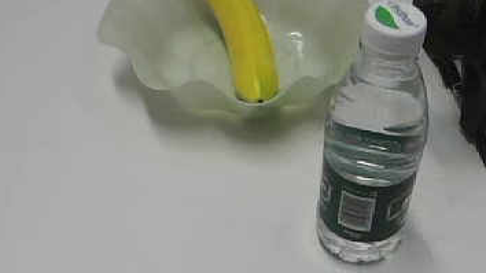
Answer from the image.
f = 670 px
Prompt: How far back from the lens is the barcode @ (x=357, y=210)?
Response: About 0.40 m

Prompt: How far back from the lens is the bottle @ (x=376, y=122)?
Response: About 0.36 m

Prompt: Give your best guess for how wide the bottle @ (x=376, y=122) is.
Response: About 0.06 m

